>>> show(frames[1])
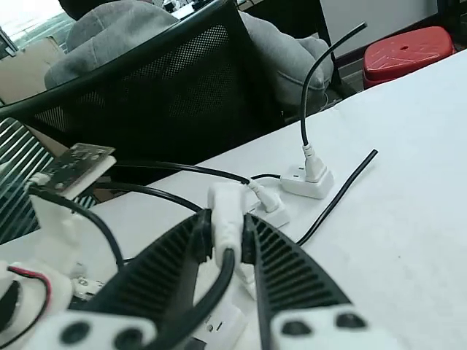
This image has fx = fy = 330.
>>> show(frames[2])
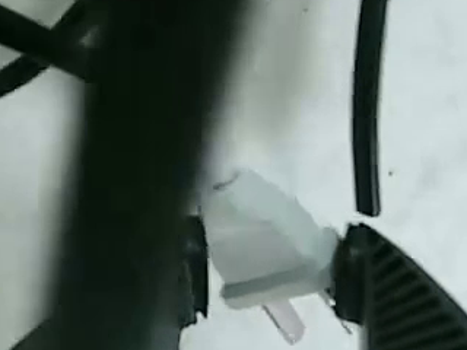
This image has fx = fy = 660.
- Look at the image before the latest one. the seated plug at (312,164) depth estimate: 32 cm
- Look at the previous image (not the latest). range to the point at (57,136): 65 cm
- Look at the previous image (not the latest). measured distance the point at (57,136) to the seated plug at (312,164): 54 cm
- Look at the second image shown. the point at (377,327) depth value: 10 cm
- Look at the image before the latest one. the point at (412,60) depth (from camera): 86 cm
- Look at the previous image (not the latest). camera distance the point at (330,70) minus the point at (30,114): 11 cm
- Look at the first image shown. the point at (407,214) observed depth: 28 cm
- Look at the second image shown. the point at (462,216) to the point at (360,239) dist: 4 cm
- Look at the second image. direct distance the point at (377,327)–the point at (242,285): 4 cm
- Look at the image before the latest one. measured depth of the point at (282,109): 68 cm
